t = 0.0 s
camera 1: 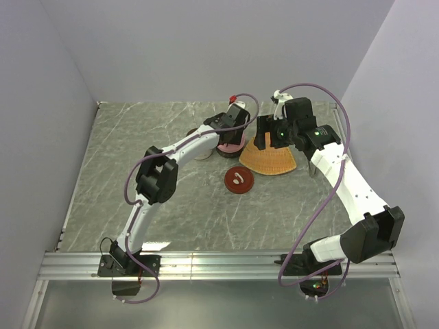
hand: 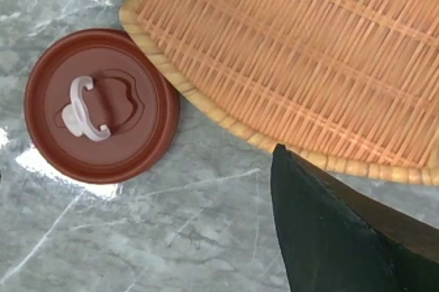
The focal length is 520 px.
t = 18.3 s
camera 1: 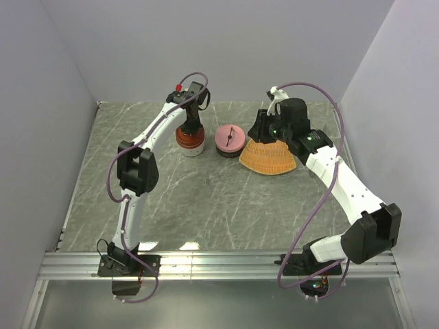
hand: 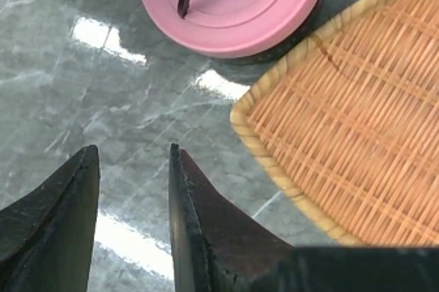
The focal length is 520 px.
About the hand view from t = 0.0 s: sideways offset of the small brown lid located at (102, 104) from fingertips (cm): 3.0 left
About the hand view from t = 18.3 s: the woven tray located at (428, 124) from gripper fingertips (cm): 26.8
